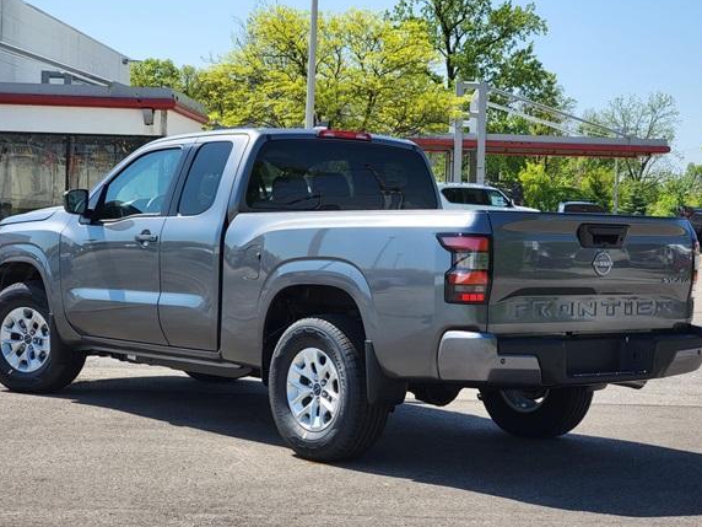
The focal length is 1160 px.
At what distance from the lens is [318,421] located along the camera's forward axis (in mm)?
6494

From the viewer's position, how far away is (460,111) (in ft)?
131

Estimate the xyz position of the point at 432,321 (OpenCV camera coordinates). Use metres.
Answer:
(0.42, 0.29, 5.91)

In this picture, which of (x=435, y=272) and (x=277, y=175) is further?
(x=277, y=175)

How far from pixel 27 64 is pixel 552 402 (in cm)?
6497

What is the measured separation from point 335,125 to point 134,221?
31450 mm

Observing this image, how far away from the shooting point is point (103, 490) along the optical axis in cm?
562

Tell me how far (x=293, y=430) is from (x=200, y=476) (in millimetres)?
744

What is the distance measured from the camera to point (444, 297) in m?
5.86

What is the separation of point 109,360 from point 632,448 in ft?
18.3

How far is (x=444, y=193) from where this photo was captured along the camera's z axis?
27615mm

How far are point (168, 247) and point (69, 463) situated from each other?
5.90 ft

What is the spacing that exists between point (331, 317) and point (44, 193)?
2530 centimetres

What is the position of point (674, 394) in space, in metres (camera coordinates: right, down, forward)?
(2.64, 1.07, 9.49)

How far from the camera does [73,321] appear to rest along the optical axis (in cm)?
825

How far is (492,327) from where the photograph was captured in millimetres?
5852

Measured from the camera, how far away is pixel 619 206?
66620 mm

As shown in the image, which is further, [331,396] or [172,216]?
[172,216]

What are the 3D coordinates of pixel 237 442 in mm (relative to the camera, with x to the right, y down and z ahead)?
(-683, 1079, 6981)

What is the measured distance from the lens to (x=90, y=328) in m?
8.17
